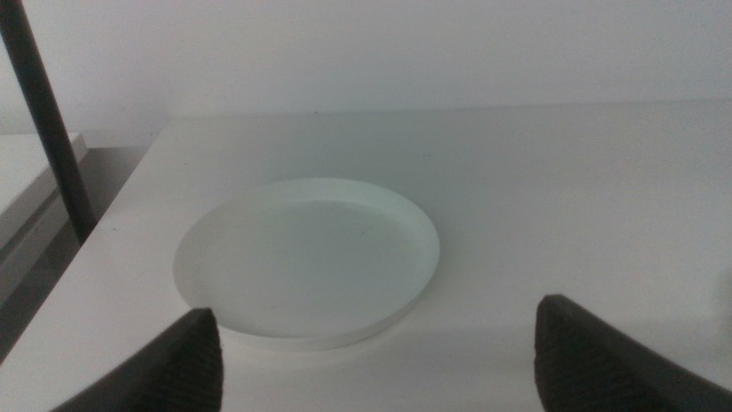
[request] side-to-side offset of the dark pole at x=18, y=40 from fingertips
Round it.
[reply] 26 cm to the left or so.
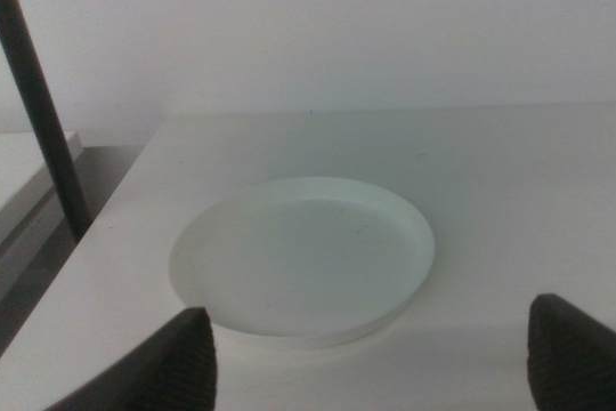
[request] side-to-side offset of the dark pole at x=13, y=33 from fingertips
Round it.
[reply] 26 cm to the left or so.
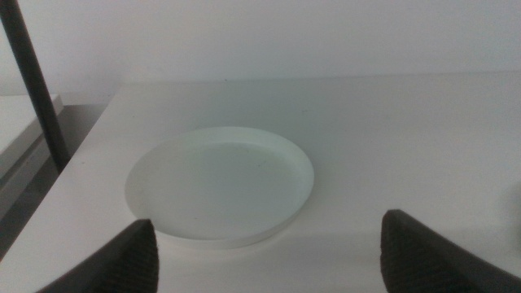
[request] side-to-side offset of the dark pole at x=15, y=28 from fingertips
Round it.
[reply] 26 cm to the left or so.
